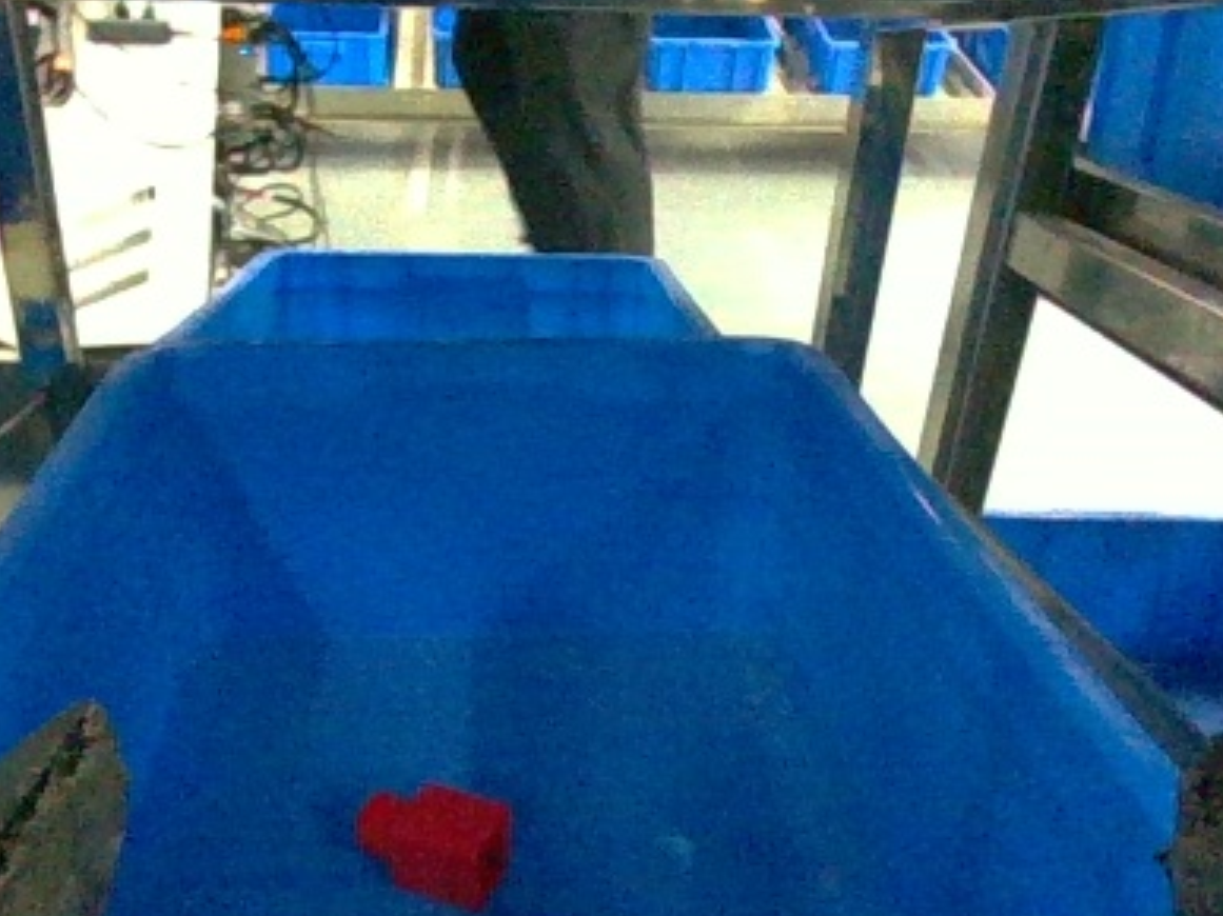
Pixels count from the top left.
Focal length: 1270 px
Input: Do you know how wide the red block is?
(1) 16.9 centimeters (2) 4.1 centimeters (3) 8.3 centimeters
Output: (2) 4.1 centimeters
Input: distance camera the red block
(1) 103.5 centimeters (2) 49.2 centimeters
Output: (2) 49.2 centimeters
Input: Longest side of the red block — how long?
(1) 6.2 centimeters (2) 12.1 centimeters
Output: (1) 6.2 centimeters
